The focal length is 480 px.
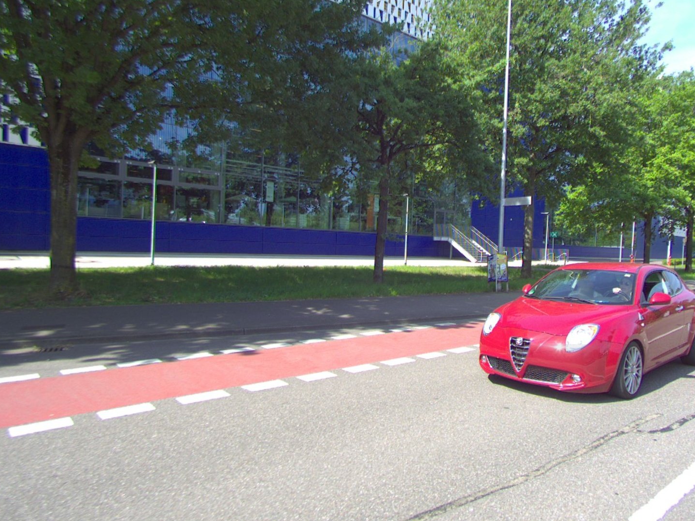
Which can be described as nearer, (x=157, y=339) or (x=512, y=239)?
(x=157, y=339)

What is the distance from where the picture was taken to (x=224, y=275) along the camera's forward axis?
57.1ft

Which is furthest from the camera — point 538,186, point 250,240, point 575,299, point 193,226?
point 250,240

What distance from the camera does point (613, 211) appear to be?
32904 mm

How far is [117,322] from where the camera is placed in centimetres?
902

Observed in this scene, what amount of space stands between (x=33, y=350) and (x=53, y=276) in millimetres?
4909

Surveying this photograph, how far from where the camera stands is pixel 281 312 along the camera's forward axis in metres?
10.7

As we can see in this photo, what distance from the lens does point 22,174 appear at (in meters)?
22.7

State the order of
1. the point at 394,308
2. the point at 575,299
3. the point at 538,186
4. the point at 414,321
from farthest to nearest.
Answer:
the point at 538,186 → the point at 394,308 → the point at 414,321 → the point at 575,299

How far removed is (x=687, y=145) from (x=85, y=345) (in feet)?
113

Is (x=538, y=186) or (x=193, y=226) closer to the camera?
(x=538, y=186)

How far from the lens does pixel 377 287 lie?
46.6ft

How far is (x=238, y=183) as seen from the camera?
4458 centimetres

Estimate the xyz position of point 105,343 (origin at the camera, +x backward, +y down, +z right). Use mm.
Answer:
(-7828, 1275, -3868)

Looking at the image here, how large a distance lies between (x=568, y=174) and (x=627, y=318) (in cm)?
1982

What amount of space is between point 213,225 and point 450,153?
53.3ft

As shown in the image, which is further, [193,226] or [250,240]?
[250,240]

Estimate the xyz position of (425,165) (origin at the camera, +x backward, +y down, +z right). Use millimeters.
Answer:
(-22319, -4299, 3677)

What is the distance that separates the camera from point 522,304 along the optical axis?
5.91 meters

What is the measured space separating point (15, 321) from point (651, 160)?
111 ft

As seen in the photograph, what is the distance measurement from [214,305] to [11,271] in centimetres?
858

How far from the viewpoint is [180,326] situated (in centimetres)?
890

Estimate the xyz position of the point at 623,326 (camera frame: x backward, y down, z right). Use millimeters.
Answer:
(-4997, 676, 2929)
